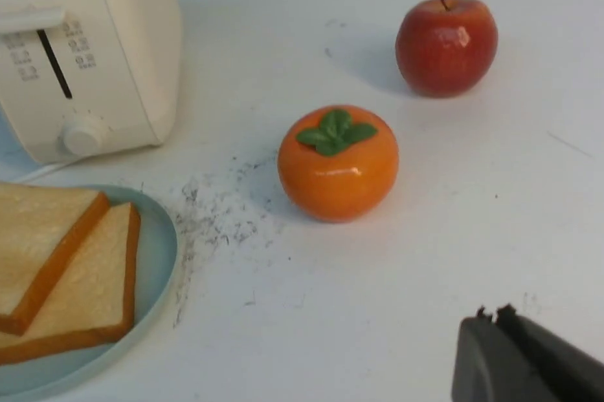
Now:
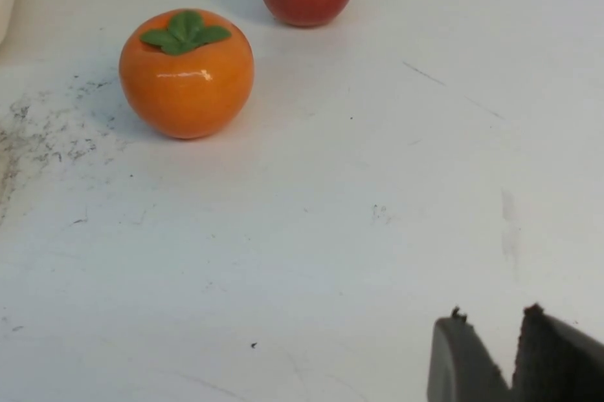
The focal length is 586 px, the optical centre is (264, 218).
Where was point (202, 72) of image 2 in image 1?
[354, 169]
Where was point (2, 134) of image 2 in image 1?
[178, 217]
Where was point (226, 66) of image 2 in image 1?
[375, 162]
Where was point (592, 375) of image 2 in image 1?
on the gripper
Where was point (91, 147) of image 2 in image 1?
[253, 229]
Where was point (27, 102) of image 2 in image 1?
[195, 185]
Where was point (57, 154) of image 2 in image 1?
[225, 237]
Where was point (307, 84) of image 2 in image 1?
[449, 160]
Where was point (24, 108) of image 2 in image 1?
[193, 191]
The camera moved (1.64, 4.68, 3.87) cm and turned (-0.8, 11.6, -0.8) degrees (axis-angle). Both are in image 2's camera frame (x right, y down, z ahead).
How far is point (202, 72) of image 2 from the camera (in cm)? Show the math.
In image 1: (354, 169)
Lens distortion: small
Without the rotation = (354, 169) rotated by (0.8, -11.6, 0.8) degrees = (235, 162)
Disparity in y = 162 - 72 = 90 px
Pixels from centre = 162 - 218 = -56 px
Depth = (focal length * move down - pixels from centre * move ahead) / disparity = (586 * 4.68 - (-56) * 3.87) / 90 = (2742.48 - (-216.72)) / 90 = 2959.2 / 90 = 32.9 cm
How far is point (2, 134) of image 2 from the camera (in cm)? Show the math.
In image 1: (178, 217)
Lens distortion: small
Without the rotation = (178, 217) rotated by (0.8, -11.6, 0.8) degrees = (51, 206)
Disparity in y = 206 - 134 = 72 px
Pixels from centre = 206 - 218 = -12 px
Depth = (focal length * move down - pixels from centre * move ahead) / disparity = (586 * 4.68 - (-12) * 3.87) / 72 = (2742.48 - (-46.44)) / 72 = 2788.92 / 72 = 38.7 cm
